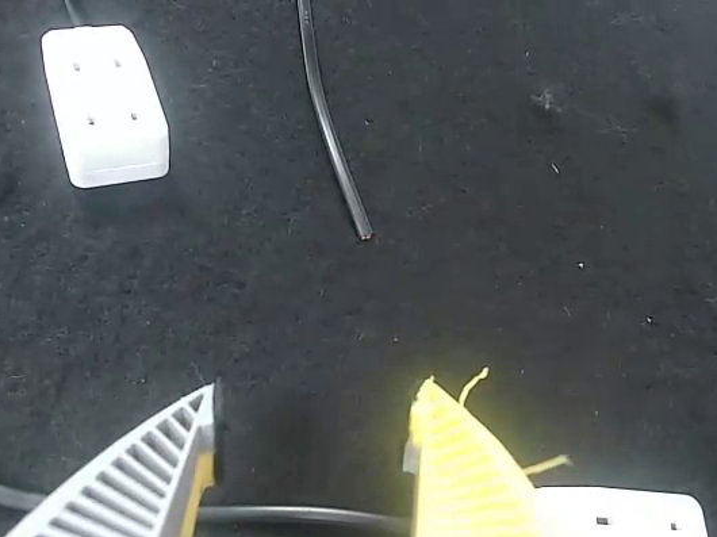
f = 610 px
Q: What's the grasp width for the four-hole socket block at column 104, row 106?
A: 3.0 cm
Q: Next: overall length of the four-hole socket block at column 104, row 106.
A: 4.8 cm
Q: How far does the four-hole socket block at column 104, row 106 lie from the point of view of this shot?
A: 17.7 cm
